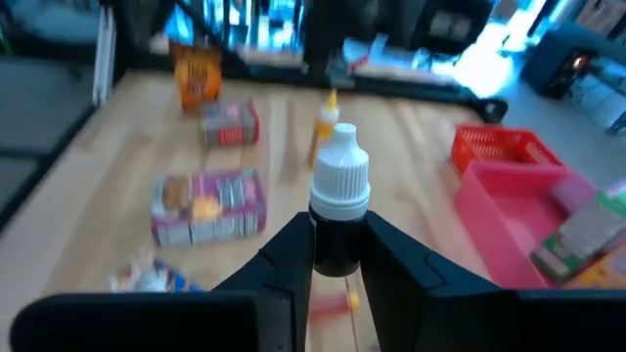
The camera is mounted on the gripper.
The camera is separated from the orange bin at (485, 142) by 56.5 centimetres.
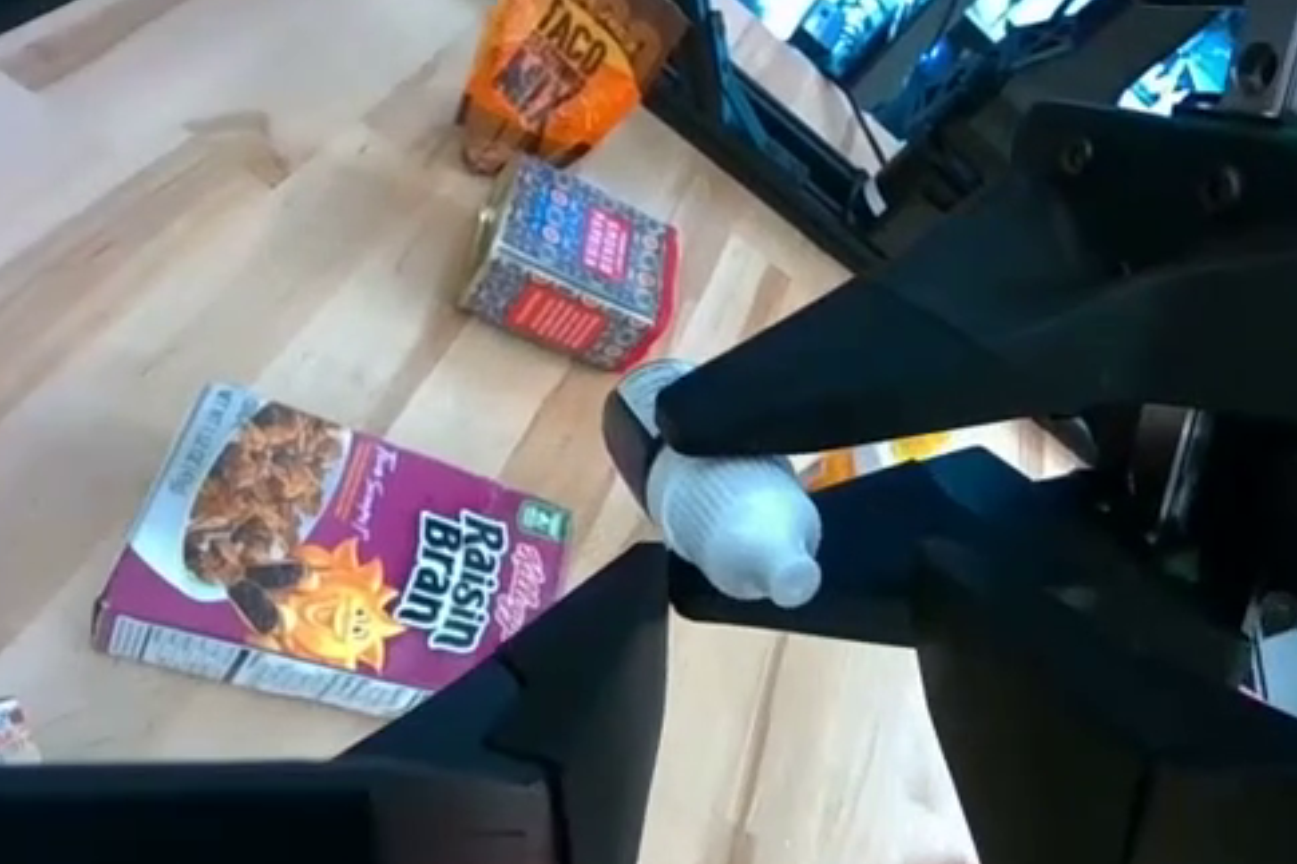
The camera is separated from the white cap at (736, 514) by 9.6 centimetres.
